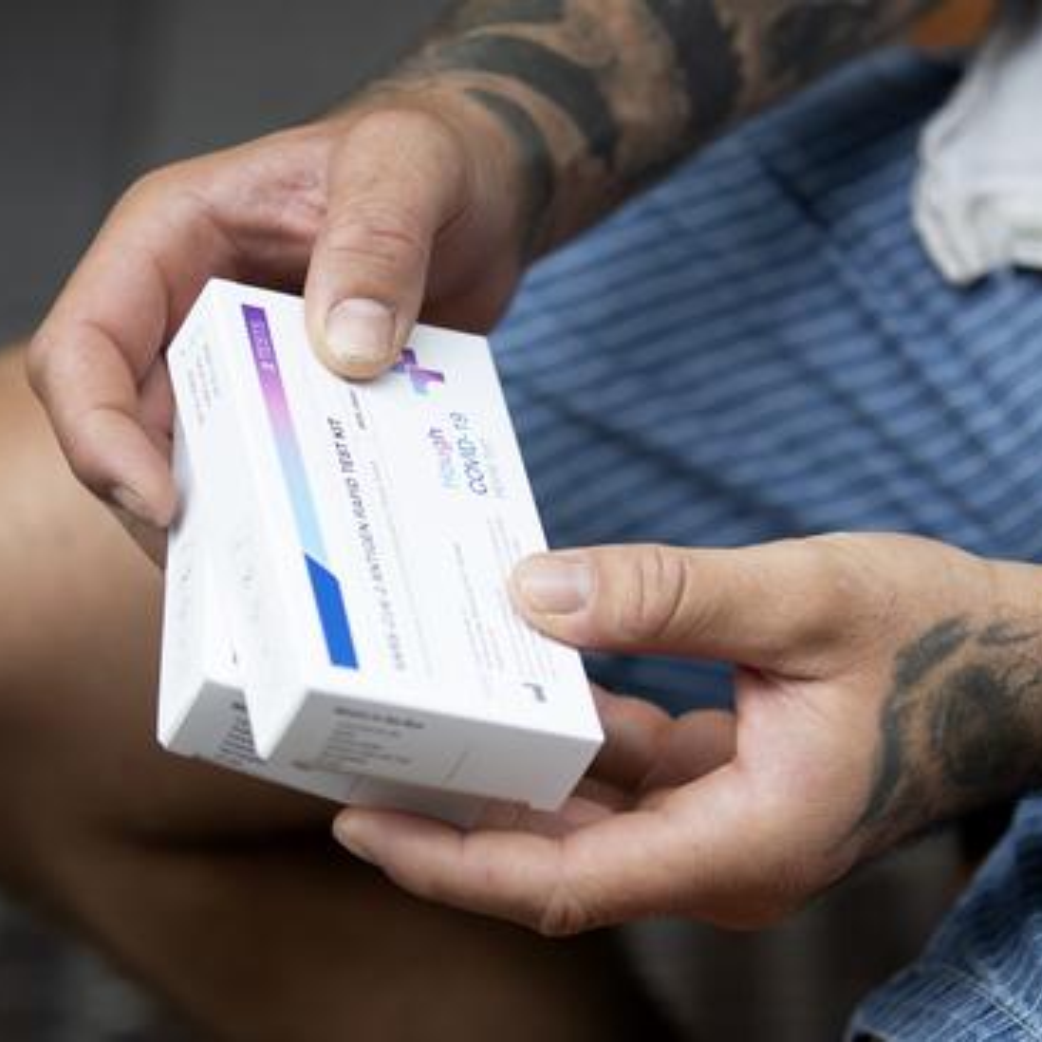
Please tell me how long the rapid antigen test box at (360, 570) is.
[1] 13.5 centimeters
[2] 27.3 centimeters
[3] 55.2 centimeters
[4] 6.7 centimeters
1
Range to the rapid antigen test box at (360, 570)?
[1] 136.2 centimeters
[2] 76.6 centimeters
2
